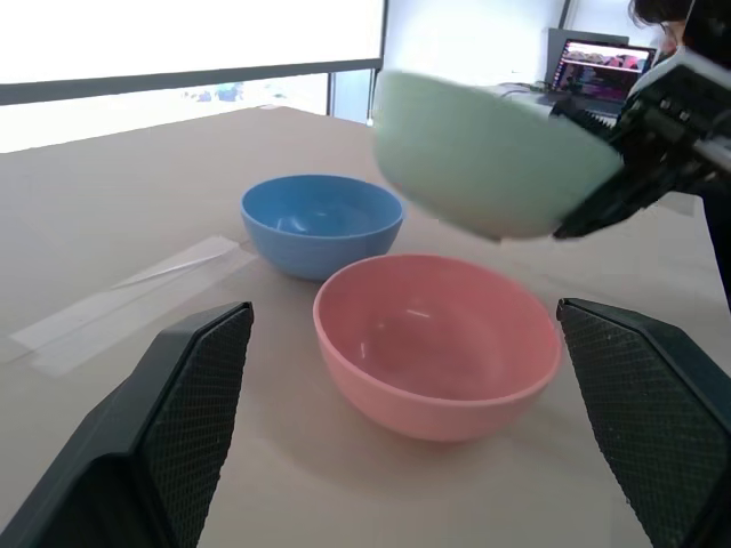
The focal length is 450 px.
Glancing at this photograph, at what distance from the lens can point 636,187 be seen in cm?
23.3

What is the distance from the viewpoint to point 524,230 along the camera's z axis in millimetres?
256

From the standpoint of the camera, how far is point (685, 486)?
0.209 ft

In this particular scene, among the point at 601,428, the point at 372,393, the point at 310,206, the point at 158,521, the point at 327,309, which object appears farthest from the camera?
the point at 310,206

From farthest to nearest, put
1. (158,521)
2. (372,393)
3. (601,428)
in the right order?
(372,393), (601,428), (158,521)

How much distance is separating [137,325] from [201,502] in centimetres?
27.9

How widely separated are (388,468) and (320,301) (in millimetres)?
96

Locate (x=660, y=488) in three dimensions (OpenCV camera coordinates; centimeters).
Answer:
(4.5, 3.3, 6.8)

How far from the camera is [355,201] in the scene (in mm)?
425

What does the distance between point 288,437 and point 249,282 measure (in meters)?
0.162

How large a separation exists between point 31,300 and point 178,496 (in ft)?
1.143

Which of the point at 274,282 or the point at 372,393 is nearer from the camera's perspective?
the point at 372,393

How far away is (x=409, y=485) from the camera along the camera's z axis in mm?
220

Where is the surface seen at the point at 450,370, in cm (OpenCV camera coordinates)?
(5.3, 6.0, 28.5)

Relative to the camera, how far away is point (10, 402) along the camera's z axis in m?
0.251

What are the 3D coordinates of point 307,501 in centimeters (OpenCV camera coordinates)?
(-2.7, 10.6, 21.0)

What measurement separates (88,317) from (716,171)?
0.395 meters

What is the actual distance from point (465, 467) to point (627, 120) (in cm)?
19.8

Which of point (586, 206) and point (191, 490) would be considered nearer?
point (191, 490)

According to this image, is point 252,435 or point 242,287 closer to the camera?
point 252,435

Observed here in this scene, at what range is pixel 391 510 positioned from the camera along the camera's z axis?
0.682ft

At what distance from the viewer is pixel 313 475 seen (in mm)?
222

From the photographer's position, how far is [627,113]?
232 millimetres
